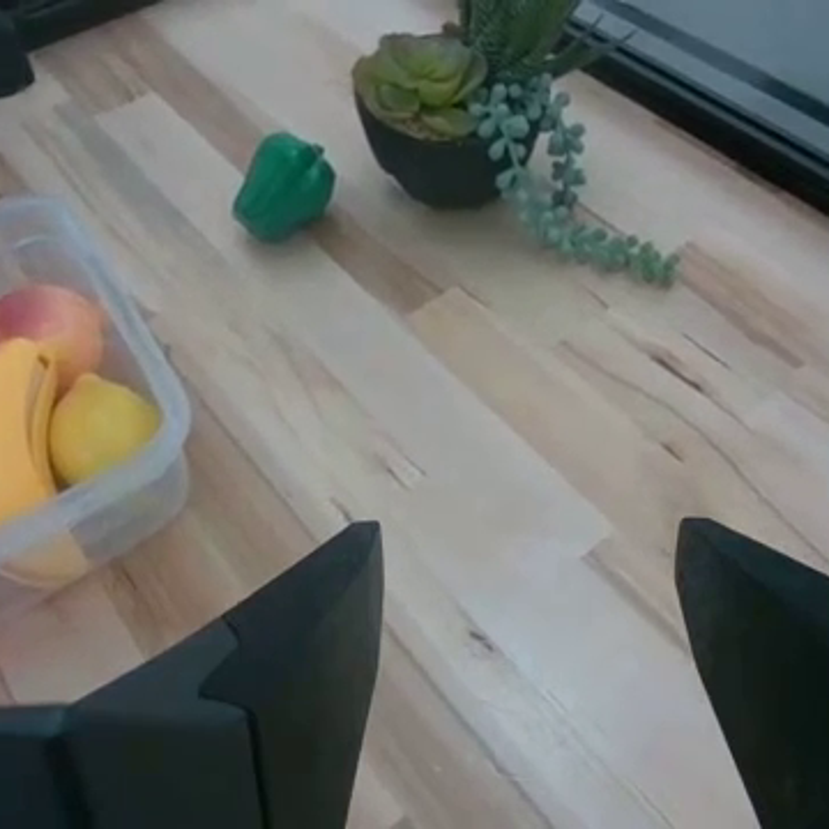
Edge to edge, how wide is the dark green vegetable @ (x=286, y=192)?
Answer:
Edge to edge, the dark green vegetable @ (x=286, y=192) spans 1.7 inches.
Do you think the dark green vegetable @ (x=286, y=192) or the lemon is closer to the camera?
Answer:
Of the dark green vegetable @ (x=286, y=192) and the lemon, the shallower in depth is the lemon.
Roughly how far is the trailing green sprig @ (x=516, y=111) from the dark green vegetable @ (x=286, y=192) in the actual scene?
Answer:
The direct distance between the trailing green sprig @ (x=516, y=111) and the dark green vegetable @ (x=286, y=192) works out to 4.9 inches.
